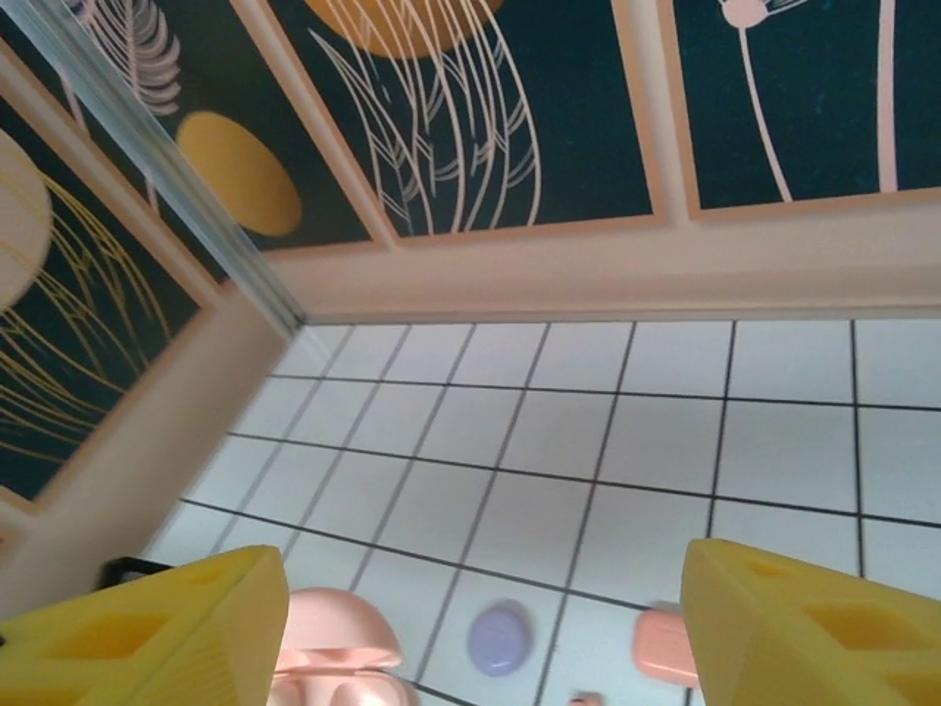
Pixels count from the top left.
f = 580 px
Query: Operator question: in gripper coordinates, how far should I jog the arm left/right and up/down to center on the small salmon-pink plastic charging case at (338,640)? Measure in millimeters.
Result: It's 34 millimeters left and 53 millimeters down.
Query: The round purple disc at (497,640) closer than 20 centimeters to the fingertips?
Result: no
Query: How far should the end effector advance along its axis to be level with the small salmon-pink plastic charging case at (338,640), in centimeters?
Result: Estimated 2.8 centimeters.
